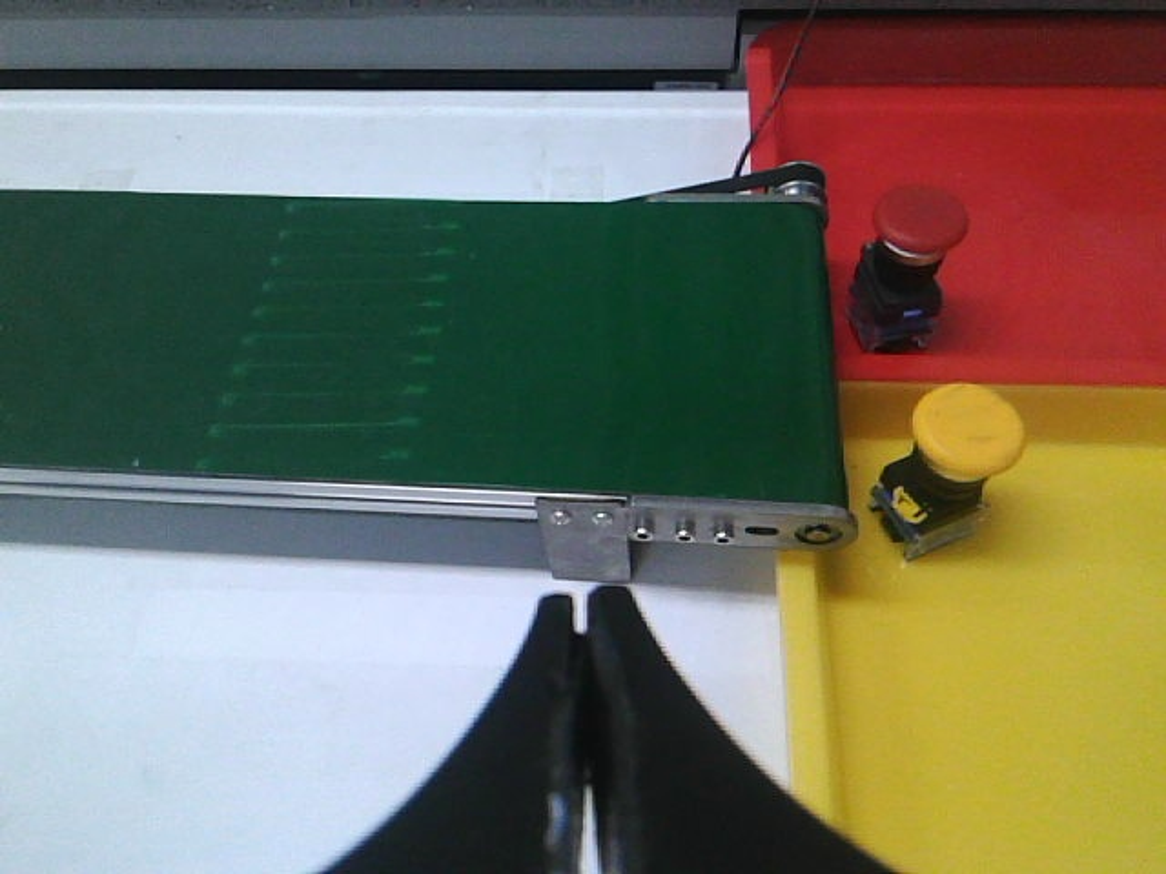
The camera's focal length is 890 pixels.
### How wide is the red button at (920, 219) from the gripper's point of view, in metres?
That'd be about 0.037 metres.

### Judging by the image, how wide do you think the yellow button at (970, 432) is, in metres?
Maybe 0.036 metres.

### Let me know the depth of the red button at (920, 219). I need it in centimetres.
The depth is 37.5 centimetres.

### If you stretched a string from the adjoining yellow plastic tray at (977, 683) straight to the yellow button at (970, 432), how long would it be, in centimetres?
approx 10.0 centimetres

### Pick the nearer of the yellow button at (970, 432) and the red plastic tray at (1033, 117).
Looks like the yellow button.

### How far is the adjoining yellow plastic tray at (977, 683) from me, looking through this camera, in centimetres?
About 34.3 centimetres.

